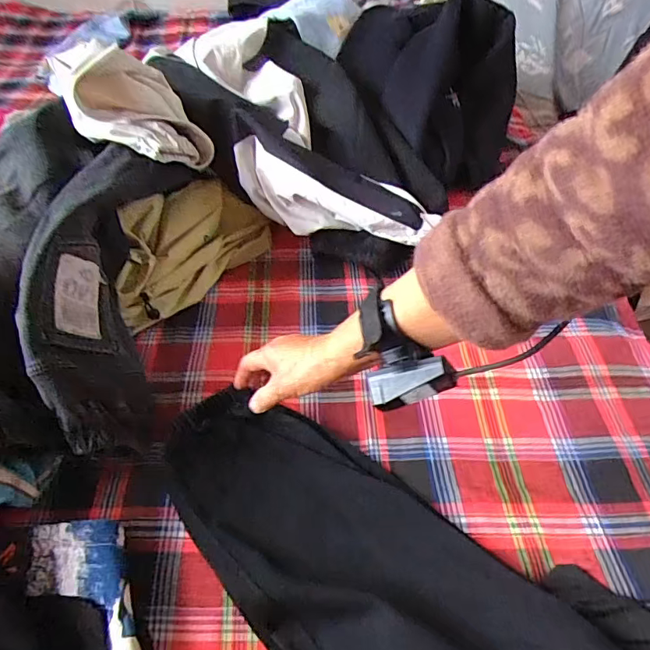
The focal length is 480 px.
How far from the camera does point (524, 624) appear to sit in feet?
1.319

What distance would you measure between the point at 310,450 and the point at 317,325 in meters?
0.186

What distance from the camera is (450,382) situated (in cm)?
38.0

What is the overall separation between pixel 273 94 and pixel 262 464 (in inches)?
21.28

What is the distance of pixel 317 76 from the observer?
0.728 meters

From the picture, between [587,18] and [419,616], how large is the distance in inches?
52.92

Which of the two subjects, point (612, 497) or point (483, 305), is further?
point (612, 497)

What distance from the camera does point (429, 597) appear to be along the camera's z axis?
0.429 metres

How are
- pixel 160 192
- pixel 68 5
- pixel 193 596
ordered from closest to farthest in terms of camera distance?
pixel 193 596 → pixel 160 192 → pixel 68 5

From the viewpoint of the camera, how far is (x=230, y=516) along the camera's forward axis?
0.481 m

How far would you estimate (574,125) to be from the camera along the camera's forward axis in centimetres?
27.0

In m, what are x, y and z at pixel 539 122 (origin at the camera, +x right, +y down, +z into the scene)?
(0.499, -0.470, 1.107)

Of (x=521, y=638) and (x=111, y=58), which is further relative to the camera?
(x=111, y=58)

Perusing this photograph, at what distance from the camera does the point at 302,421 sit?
531 mm

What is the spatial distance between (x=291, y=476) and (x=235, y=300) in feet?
0.894

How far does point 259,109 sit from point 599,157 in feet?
1.906

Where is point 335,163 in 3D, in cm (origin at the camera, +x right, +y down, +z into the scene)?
(1.5, -23.4, 68.9)

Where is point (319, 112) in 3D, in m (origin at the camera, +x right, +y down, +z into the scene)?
(-0.009, -0.321, 0.721)

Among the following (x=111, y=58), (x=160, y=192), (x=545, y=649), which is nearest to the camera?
(x=545, y=649)

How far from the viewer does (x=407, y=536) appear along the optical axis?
0.473m

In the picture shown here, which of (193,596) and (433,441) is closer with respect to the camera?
(193,596)

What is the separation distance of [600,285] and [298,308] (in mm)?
428

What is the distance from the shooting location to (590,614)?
16.44 inches
